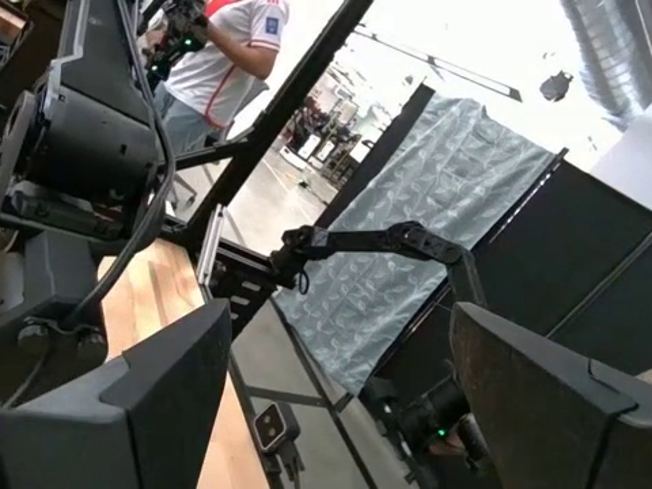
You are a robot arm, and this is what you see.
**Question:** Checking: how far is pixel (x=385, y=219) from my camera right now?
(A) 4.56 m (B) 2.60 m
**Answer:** (B)

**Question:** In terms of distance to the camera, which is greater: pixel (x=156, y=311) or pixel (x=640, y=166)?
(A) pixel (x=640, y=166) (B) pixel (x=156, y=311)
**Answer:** (A)

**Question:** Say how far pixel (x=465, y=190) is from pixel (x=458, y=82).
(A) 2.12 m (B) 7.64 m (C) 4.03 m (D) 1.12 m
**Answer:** (A)

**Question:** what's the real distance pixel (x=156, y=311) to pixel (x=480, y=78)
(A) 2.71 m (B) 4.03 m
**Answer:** (B)

